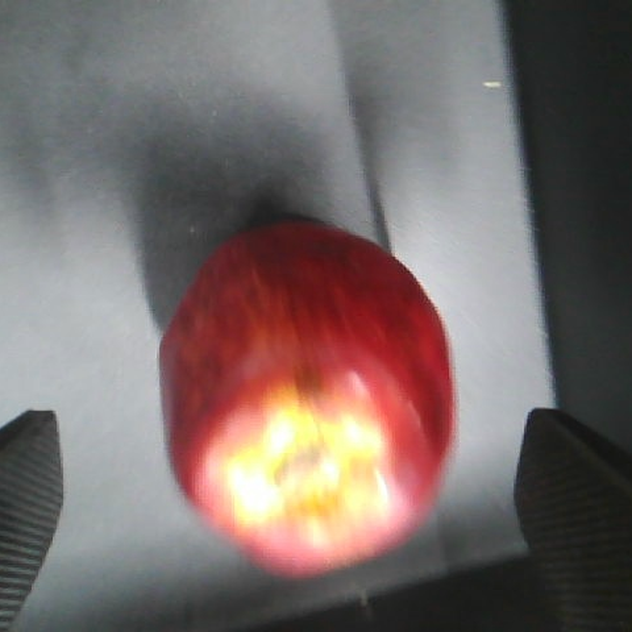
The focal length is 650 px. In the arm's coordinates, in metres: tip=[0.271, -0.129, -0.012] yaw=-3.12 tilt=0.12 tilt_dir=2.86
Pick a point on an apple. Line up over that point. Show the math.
Apple: pixel (308, 385)
Spot straight below the gripper: (293, 425)
Offset right in the image ≈ 0.003 m
Offset up in the image ≈ 0.008 m
Image right, in the arm's axes = (cos(yaw), sin(yaw)) = (cos(-3.12), sin(-3.12)) = (-1.000, -0.022)
Image up, in the arm's axes = (-sin(yaw), cos(yaw)) = (0.022, -1.000)
Move = offset right · image right + offset up · image up = 0.003 · (-1.000, -0.022) + 0.008 · (0.022, -1.000) = (-0.003, -0.008) m
New position = tip + move = (0.271, -0.129) + (-0.003, -0.008) = (0.268, -0.137) m
Length of the move = √((-0.003)² + (-0.008)²) = 0.009 m
Lined up before the move (within 0.02 m)? 0.009 < 0.02, so yes
